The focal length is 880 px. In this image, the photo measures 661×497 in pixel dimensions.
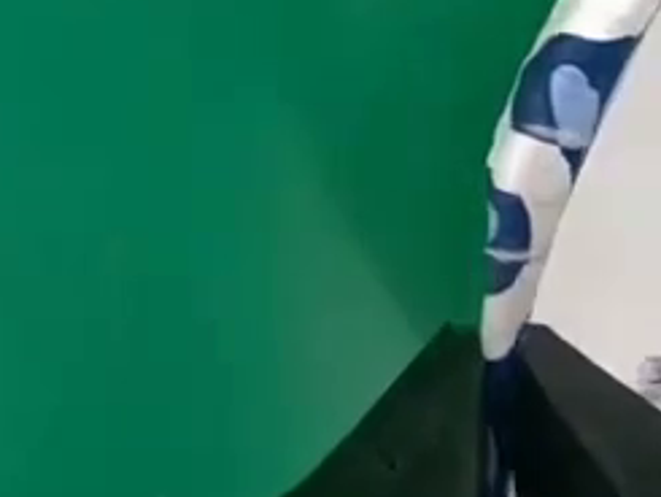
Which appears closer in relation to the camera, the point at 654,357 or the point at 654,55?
the point at 654,55

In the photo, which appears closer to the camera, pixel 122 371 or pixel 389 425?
pixel 389 425

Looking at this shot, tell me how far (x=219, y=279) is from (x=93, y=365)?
3.1 centimetres

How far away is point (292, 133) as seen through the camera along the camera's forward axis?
0.166 m

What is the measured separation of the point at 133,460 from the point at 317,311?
2.02 inches

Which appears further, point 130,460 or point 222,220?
point 130,460

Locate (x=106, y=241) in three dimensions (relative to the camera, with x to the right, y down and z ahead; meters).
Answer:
(-0.042, -0.001, 0.171)

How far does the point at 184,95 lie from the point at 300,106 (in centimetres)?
2.1

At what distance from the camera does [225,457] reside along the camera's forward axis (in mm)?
195

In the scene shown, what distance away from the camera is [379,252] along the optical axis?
0.584 ft

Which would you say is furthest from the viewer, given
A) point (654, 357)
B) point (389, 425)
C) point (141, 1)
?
point (654, 357)

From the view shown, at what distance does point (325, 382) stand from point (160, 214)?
5.1 cm

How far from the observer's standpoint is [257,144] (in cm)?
16.6

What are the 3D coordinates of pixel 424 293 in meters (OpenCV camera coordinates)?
(0.020, 0.009, 0.183)

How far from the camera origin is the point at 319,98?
163 millimetres

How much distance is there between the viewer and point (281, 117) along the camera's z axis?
0.164 m

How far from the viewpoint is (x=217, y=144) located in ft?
0.541

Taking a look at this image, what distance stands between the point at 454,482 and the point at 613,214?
11.2 cm

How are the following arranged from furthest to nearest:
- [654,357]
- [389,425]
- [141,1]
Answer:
[654,357], [141,1], [389,425]

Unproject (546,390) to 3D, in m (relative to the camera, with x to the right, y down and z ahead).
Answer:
(0.021, 0.014, 0.084)

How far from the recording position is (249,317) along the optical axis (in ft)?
0.594

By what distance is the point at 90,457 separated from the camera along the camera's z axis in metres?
0.191
